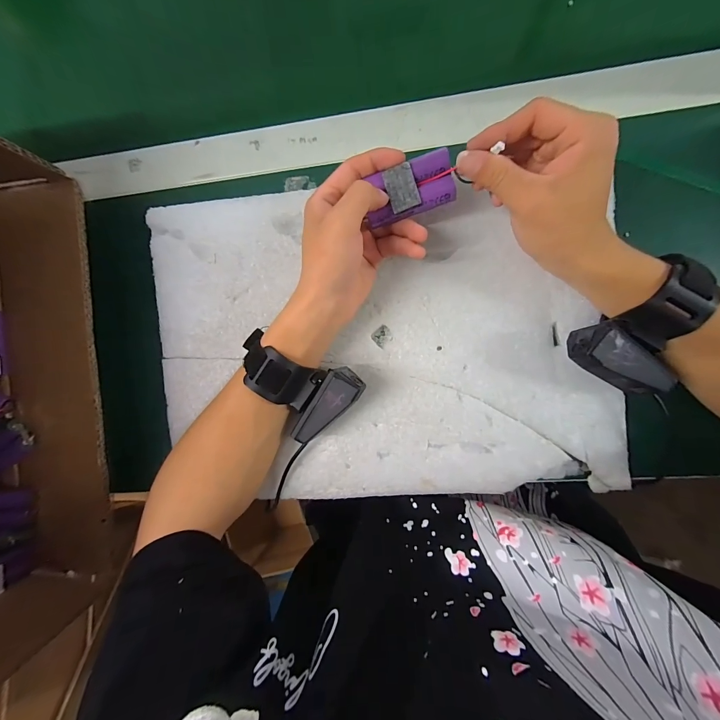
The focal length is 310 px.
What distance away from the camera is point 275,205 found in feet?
0.928

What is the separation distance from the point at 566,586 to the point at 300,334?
0.242 metres

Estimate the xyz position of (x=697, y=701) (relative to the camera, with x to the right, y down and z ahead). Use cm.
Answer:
(15.7, 15.9, 14.6)

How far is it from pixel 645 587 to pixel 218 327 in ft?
1.160

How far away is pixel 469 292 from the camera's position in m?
0.271

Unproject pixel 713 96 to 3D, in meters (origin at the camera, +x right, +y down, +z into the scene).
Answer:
(0.282, -0.210, 0.251)

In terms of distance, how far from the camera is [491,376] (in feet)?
0.888

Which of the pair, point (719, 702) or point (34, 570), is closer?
point (719, 702)

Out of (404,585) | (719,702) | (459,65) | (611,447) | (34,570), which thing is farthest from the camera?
(459,65)

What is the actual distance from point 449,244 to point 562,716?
291 millimetres

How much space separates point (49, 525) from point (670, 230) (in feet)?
2.202

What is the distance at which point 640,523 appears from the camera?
72.8 centimetres

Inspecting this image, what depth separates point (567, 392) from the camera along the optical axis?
264 millimetres

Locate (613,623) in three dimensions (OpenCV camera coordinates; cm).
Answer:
(14.5, 15.1, 18.0)

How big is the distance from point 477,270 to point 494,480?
0.182 meters

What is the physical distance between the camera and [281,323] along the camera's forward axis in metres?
0.234

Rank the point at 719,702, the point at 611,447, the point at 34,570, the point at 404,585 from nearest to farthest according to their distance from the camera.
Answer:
the point at 719,702, the point at 404,585, the point at 611,447, the point at 34,570

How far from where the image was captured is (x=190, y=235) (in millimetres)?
294

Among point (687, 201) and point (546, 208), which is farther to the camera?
point (687, 201)

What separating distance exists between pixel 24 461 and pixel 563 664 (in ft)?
1.627

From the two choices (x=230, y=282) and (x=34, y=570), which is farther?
(x=34, y=570)

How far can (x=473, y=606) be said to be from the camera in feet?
0.679

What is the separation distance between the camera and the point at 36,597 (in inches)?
11.70
